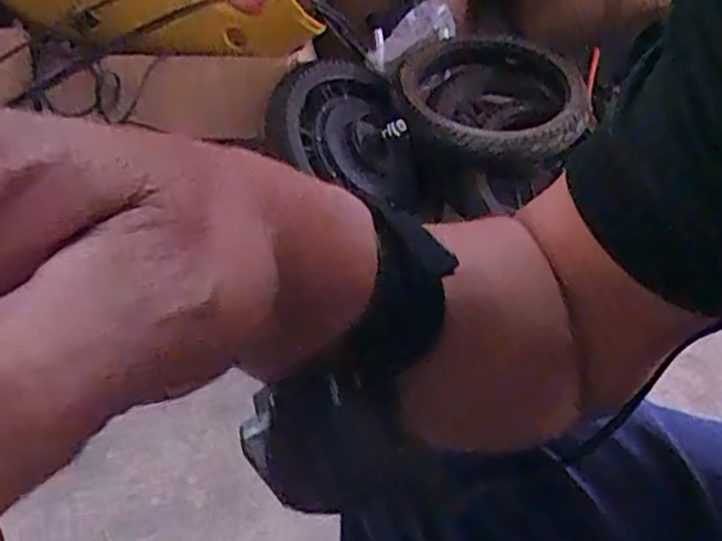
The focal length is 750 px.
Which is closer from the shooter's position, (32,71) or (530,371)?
(530,371)

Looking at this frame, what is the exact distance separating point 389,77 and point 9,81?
636 millimetres

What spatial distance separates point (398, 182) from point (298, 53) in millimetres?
283

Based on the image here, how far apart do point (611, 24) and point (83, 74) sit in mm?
978

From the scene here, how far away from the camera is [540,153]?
1259mm

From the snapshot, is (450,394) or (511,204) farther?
(511,204)

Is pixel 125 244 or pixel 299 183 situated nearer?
pixel 125 244

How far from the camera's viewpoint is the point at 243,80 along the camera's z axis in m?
1.26

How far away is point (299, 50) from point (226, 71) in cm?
15.6

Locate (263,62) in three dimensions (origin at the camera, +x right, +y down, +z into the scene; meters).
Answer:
(-0.170, -0.365, 1.317)

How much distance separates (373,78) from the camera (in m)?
1.38

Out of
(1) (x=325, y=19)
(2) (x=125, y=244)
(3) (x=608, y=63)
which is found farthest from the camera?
(3) (x=608, y=63)

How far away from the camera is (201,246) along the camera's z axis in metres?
0.14

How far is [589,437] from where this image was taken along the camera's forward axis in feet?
1.12

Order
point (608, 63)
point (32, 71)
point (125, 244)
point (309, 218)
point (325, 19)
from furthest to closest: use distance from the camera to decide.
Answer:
point (608, 63), point (325, 19), point (32, 71), point (309, 218), point (125, 244)

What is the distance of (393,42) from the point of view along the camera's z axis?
1428 millimetres

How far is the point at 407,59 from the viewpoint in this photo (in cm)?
141.8

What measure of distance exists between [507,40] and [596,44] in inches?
7.07

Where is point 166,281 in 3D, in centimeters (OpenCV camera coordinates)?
(-3.2, 0.2, 12.3)

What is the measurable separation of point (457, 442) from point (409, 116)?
1.07 metres

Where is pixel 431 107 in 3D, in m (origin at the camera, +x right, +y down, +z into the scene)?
(0.132, -0.304, 1.384)

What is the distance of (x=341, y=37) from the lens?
1345mm

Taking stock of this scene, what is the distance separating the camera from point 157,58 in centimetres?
123.0
